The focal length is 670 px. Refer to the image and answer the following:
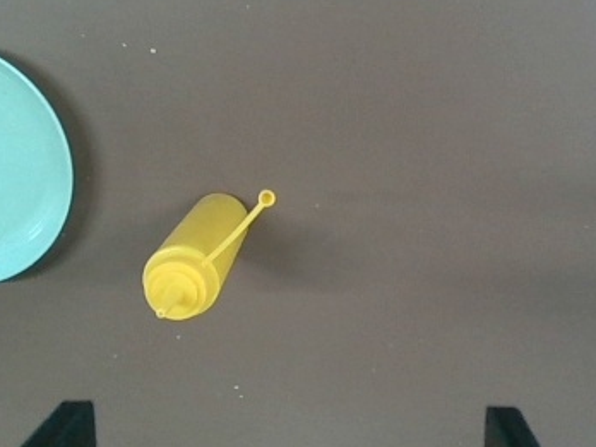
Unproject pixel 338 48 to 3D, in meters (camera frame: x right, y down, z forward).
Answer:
(0.031, -0.135, 0.503)

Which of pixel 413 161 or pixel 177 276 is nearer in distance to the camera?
pixel 177 276

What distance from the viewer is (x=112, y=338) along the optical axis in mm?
591

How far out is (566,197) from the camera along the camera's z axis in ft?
1.705

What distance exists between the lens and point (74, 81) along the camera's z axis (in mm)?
528

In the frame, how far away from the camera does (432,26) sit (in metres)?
0.492

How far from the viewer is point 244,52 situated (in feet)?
1.673

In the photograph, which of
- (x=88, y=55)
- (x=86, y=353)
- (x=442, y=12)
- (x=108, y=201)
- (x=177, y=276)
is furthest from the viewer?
(x=86, y=353)

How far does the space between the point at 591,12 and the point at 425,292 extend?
256 mm

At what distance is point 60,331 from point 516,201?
0.402 m

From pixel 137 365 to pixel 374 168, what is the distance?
0.886ft

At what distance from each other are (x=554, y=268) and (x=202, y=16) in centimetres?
34.6

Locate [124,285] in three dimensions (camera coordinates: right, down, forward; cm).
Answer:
(-14.6, 5.1, 57.5)

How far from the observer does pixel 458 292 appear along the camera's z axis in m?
0.549

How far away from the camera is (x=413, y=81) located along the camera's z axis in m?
0.504

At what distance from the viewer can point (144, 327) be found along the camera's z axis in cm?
58.5

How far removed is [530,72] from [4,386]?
524 millimetres

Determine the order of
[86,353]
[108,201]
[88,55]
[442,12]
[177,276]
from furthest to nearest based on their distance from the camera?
[86,353]
[108,201]
[88,55]
[442,12]
[177,276]

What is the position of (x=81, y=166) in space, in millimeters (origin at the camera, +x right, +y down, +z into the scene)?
(-175, -47, 548)

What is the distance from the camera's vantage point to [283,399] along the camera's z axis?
23.37 inches

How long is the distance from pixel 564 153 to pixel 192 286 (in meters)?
0.307

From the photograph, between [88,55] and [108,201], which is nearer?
[88,55]

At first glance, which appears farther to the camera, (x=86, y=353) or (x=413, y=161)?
(x=86, y=353)
